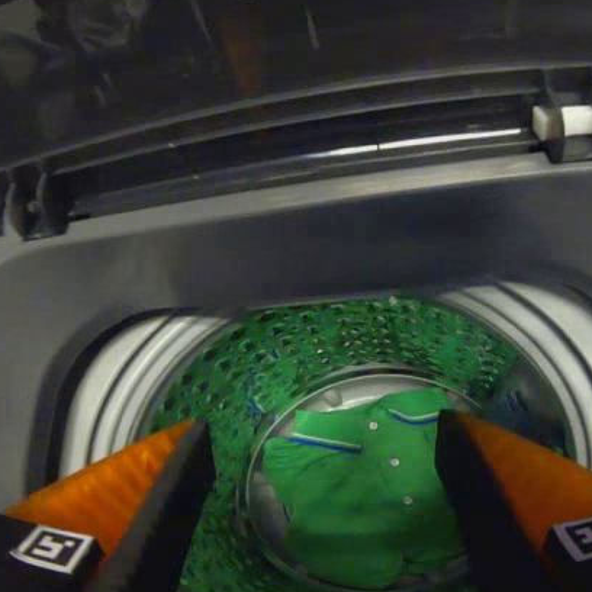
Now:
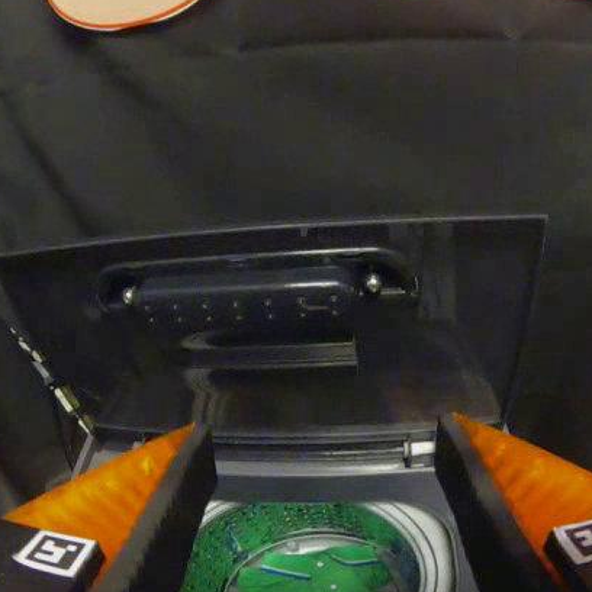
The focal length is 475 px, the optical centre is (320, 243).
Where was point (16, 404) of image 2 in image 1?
out of view
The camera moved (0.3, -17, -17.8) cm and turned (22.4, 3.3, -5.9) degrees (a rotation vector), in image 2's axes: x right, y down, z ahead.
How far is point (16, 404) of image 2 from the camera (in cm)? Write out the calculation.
Same point in image 1: out of view, so can't triangulate
Estimated depth ≈ 78.8 cm
